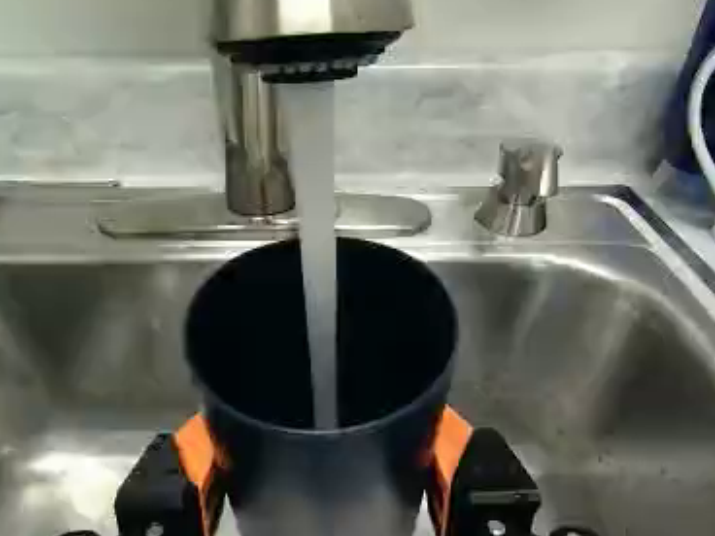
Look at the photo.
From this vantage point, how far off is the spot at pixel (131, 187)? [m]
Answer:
Its depth is about 0.411 m.
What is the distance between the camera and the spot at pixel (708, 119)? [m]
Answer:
The spot at pixel (708, 119) sits about 0.361 m away.
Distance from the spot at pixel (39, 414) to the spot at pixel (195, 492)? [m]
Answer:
It comes to 0.354 m.
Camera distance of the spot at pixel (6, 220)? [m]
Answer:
Around 0.366 m.
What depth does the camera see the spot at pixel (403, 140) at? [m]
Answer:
0.427 m or so.
